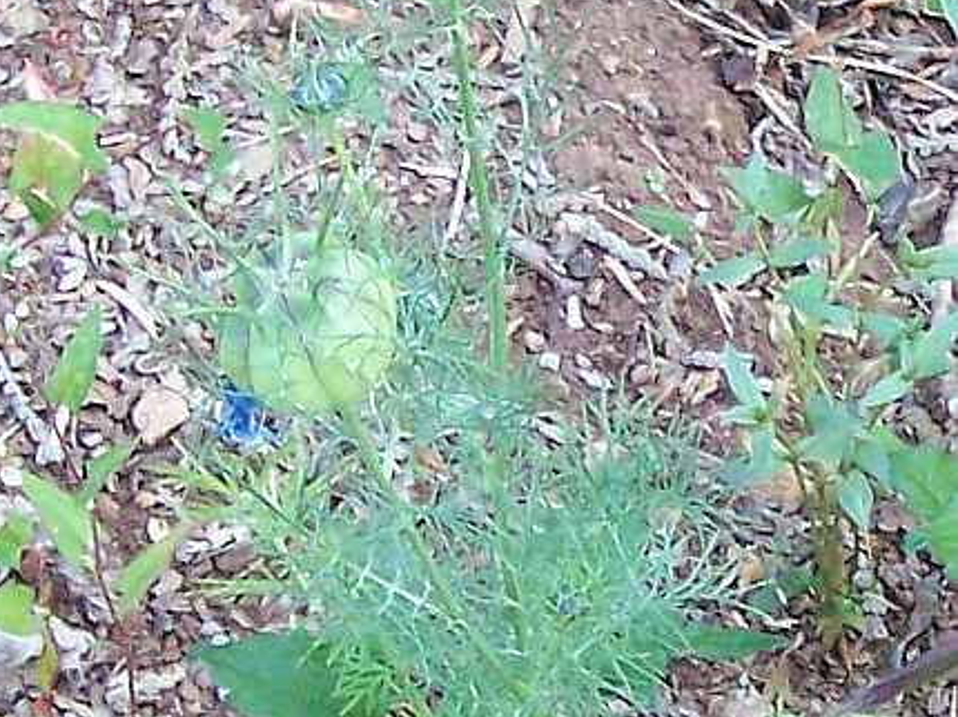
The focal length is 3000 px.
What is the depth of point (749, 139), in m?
0.550
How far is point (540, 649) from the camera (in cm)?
42.8
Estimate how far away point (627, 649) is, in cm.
42.7
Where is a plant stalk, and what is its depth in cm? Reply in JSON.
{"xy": [466, 94], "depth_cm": 37.8}
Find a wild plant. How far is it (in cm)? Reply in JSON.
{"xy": [65, 539], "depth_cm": 44.8}
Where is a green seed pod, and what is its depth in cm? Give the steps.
Position in the image: (310, 326)
Edge pixels: (248, 393), (373, 259)
Size in pixels = sqrt((373 - 248)**2 + (393 - 259)**2) = 183 px
Real size ~ 2.3 cm
Distance from the camera = focal length * real size / size in pixels = 3000 * 2.3 / 183 = 37.7 cm
